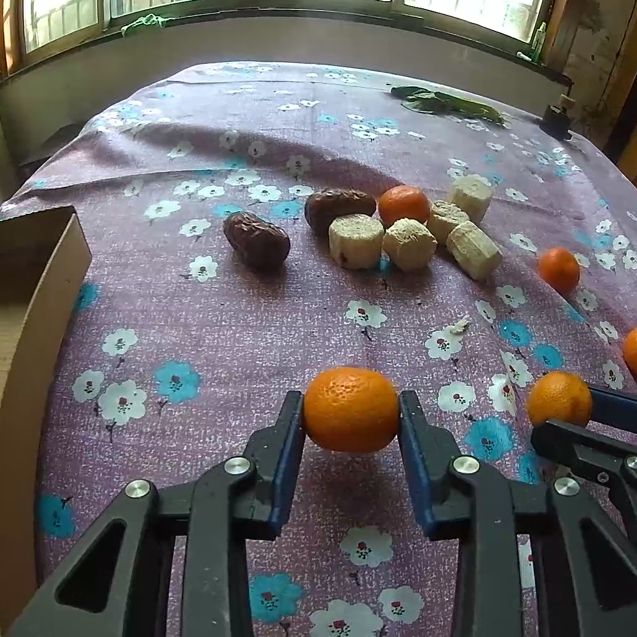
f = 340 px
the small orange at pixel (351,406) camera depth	104 millimeters
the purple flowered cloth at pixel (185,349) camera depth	153 millimeters
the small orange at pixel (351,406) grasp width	32 millimeters
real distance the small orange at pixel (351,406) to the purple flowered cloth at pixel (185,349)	96 millimeters
